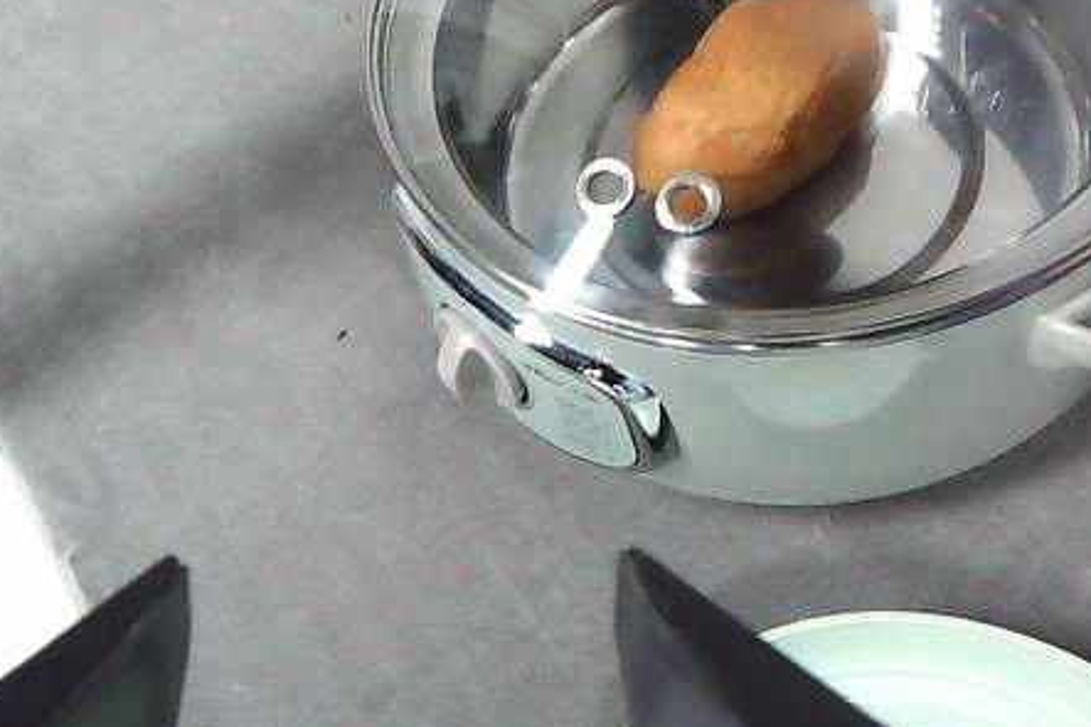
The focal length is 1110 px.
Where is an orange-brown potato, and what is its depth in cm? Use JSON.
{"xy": [784, 75], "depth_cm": 35.0}
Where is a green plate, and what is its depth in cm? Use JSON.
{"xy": [1008, 708], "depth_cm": 33.4}
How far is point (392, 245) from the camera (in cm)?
49.1
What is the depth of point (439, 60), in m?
0.376
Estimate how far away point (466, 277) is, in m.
0.329
